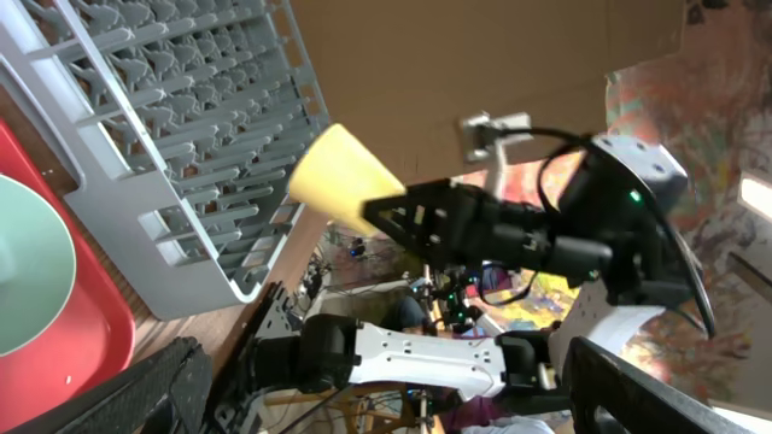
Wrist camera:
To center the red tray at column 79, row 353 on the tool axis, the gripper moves 0.256 meters to the left and 0.171 meters down.
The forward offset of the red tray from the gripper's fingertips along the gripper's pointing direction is 0.168 meters.
